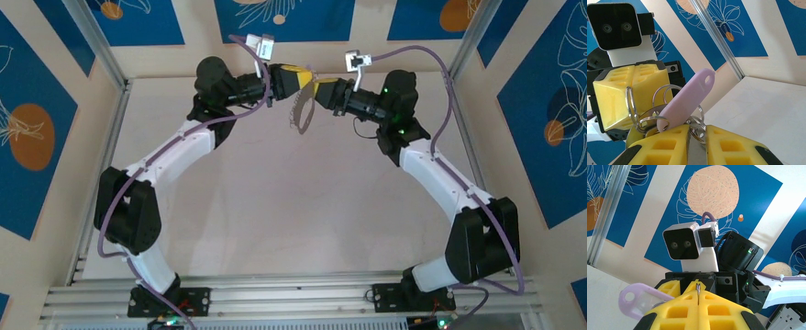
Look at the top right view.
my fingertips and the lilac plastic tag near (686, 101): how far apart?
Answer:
2.5 cm.
